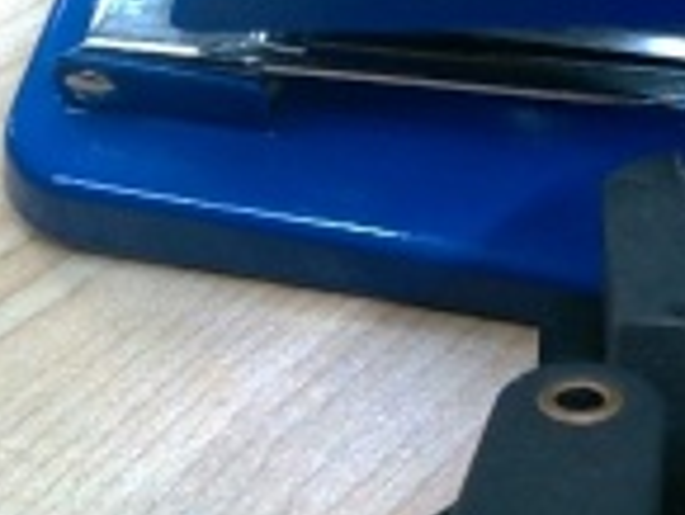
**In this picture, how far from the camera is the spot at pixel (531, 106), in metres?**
Around 0.114 metres.

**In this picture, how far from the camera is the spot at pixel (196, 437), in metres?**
Around 0.110 metres.

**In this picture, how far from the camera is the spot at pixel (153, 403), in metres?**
Around 0.112 metres.

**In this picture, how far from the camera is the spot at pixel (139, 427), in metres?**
Around 0.111 metres.

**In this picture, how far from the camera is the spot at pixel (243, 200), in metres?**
Around 0.111 metres.

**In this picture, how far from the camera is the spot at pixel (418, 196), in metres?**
Around 0.110 metres.

